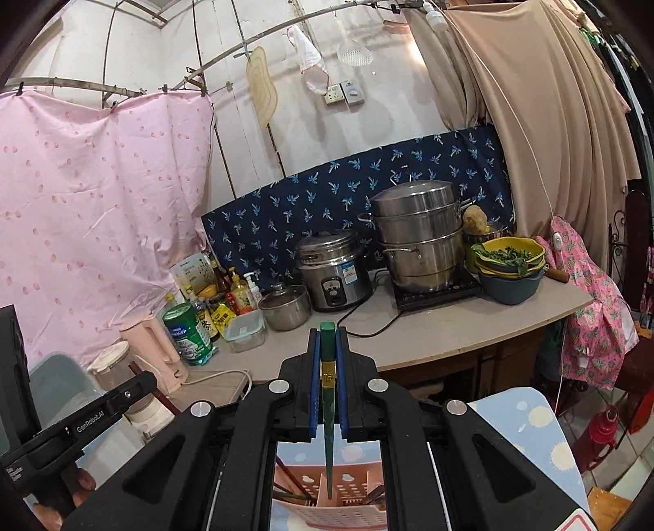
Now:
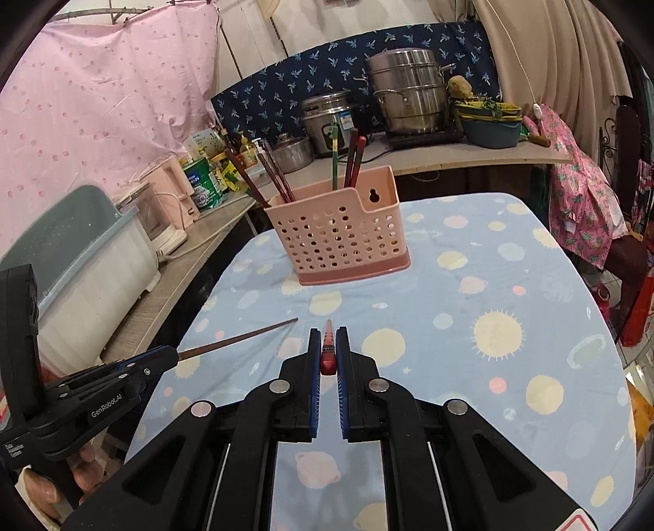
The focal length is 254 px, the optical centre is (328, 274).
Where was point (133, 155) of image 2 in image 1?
[112, 292]
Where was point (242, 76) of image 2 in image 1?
[235, 194]
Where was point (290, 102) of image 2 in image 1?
[285, 233]
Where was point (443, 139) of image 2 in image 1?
[458, 296]
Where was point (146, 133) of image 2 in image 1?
[127, 264]
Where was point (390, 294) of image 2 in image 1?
out of view
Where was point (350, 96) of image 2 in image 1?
[354, 240]
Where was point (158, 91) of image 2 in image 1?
[143, 206]
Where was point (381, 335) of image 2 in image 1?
out of view
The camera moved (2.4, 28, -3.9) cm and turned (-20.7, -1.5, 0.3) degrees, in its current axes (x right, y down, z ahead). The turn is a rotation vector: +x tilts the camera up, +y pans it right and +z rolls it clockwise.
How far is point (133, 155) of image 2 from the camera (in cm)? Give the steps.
Same point in image 1: (112, 292)
Lens distortion: too large to triangulate
Depth by eye ~ 63.8 cm
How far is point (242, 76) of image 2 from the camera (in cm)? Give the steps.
Same point in image 1: (235, 194)
Lens distortion: too large to triangulate
Depth by eye ~ 101.4 cm
